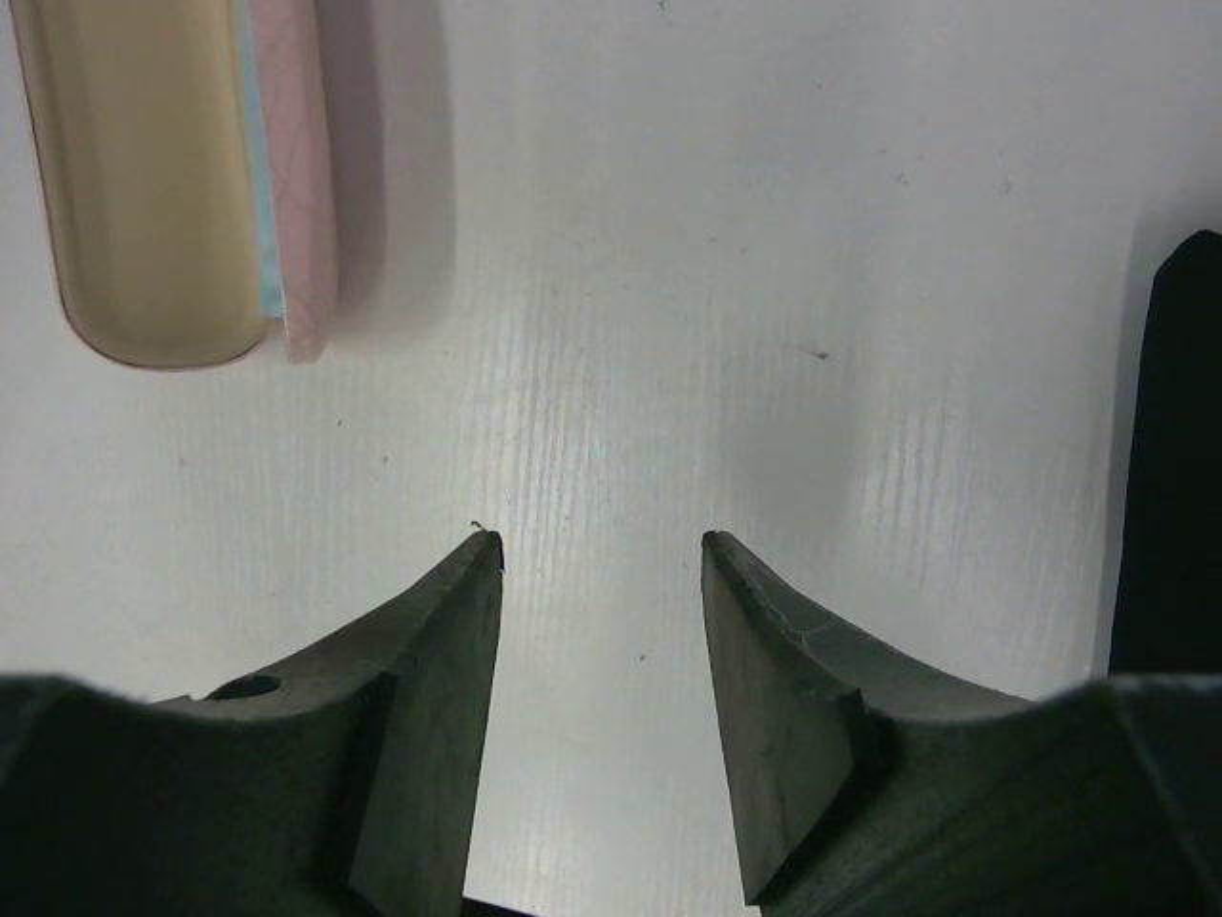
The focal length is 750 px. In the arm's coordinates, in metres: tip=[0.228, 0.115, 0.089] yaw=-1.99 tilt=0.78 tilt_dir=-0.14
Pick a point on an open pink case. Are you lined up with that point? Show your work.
Open pink case: at (174, 213)
Where the gripper would land if it went straight down: (674, 480)
Error right in the image ≈ -0.157 m
Error up in the image ≈ 0.082 m
Image right, in the arm's axes = (cos(yaw), sin(yaw)) = (cos(-1.99), sin(-1.99)) = (-0.407, -0.913)
Image up, in the arm's axes = (-sin(yaw), cos(yaw)) = (0.913, -0.407)
Move = error right * image right + error up * image up = -0.157 * (-0.407, -0.913) + 0.082 * (0.913, -0.407) = (0.139, 0.110) m
Goal = tip + move = (0.228, 0.115) + (0.139, 0.110) = (0.367, 0.225) m
Distance to move = sqrt(0.139^2 + 0.110^2) = 0.177 m
Lined up (within 0.02 m)? 0.177 >= 0.02, so no
